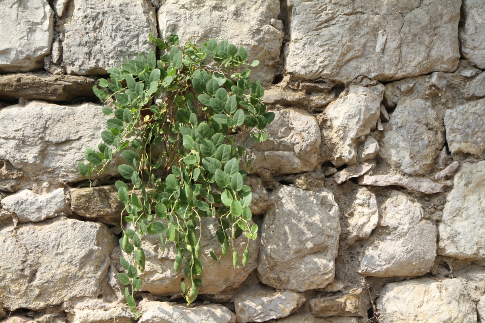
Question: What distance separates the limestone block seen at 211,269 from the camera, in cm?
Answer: 126.3 cm.

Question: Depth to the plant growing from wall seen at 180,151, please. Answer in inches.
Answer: 47.9 in.

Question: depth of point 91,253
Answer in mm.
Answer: 1252 mm.

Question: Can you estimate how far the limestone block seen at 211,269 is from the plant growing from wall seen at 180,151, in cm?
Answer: 24.8 cm.

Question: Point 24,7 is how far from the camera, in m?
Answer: 1.255 m.

